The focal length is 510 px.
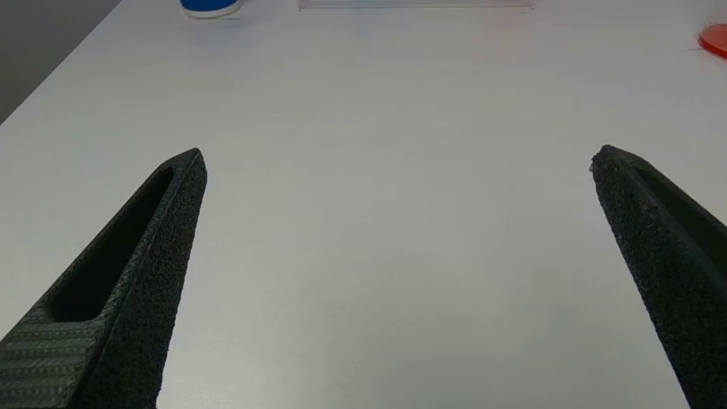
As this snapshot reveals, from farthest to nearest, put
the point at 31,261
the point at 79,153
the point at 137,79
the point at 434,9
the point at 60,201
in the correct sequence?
the point at 434,9 > the point at 137,79 > the point at 79,153 > the point at 60,201 > the point at 31,261

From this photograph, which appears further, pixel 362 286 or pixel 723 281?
pixel 362 286

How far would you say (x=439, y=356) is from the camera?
0.234 m

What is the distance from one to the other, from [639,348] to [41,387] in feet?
0.789

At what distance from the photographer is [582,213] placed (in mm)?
294

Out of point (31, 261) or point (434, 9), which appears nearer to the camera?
point (31, 261)

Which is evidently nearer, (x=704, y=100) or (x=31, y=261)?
(x=31, y=261)

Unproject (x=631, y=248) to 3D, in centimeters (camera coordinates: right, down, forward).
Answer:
(5.6, 0.9, 10.5)

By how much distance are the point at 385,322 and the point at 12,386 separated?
193 millimetres

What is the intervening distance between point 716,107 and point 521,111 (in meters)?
0.146

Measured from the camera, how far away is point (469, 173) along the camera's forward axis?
322 millimetres

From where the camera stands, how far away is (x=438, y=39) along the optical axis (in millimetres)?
456

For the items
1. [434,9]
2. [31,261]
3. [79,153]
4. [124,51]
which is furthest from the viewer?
[434,9]

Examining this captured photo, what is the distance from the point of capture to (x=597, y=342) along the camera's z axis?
0.774 feet

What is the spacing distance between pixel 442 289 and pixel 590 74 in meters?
0.254

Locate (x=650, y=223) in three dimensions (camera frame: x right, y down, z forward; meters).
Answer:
(0.055, 0.004, 0.097)

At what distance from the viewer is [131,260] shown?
8.6cm

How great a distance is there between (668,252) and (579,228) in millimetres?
206

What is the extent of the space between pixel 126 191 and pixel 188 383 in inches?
5.73

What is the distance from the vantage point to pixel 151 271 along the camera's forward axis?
0.292 ft

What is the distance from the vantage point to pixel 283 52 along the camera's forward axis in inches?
17.59

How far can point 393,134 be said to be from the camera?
0.354 metres

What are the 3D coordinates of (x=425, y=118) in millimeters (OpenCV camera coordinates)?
(45, -63, 367)
